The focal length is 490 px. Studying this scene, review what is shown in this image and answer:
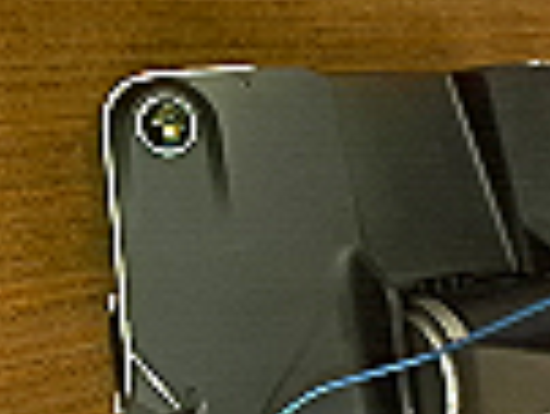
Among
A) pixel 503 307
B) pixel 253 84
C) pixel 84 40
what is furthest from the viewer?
pixel 84 40

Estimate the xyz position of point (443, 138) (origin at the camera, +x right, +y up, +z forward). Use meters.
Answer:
(0.195, 0.079, 0.571)

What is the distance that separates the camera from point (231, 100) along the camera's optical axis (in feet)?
1.534

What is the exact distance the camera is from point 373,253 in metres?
0.498

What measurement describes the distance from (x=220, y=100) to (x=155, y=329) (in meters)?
0.214

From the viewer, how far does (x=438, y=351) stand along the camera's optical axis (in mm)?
376

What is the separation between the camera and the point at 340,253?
1.500ft

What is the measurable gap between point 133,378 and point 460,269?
0.343 metres

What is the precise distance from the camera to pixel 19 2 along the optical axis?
619mm

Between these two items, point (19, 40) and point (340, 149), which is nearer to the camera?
point (340, 149)

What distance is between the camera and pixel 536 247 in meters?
0.527

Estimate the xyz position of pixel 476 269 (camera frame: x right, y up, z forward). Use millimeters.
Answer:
(217, -68, 528)

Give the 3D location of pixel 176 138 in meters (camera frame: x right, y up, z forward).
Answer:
(-0.085, 0.059, 0.433)

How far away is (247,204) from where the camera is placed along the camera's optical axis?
0.450 metres

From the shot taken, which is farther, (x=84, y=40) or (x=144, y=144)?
(x=84, y=40)

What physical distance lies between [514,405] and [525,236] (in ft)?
0.770

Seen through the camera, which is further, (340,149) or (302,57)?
(302,57)

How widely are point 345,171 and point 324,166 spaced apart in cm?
2.3

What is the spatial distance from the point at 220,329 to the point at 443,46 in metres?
0.479

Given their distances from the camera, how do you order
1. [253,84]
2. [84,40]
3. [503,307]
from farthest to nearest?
[84,40]
[253,84]
[503,307]

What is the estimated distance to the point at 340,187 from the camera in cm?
47.6

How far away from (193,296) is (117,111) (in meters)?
0.174

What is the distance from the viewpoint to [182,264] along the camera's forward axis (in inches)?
16.68
